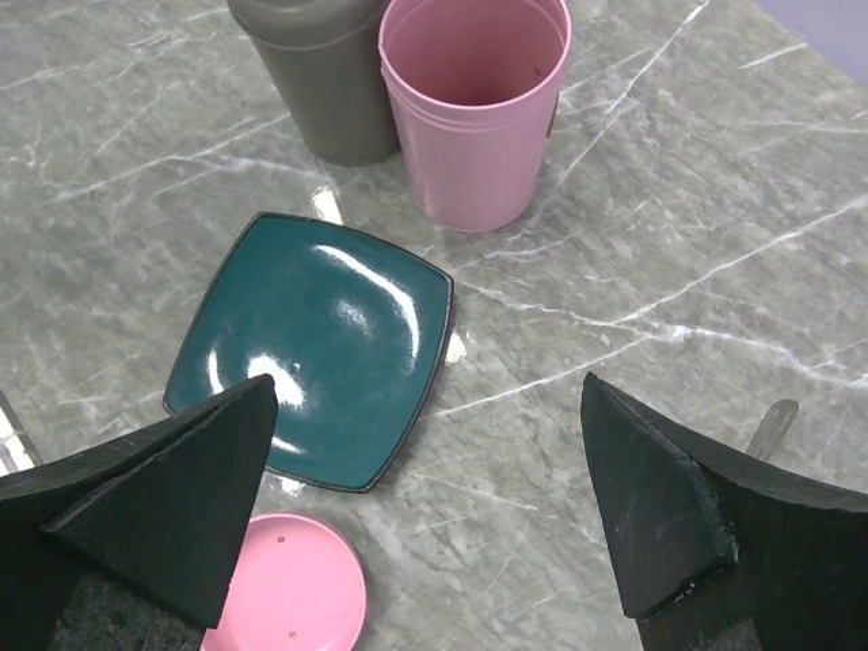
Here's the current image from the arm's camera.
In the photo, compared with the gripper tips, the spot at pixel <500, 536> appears lower.
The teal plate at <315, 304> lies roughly 274 millimeters from the fingertips.
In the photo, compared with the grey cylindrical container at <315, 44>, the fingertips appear lower.
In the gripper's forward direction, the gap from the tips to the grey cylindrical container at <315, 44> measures 240 millimeters.
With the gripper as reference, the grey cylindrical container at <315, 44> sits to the left.
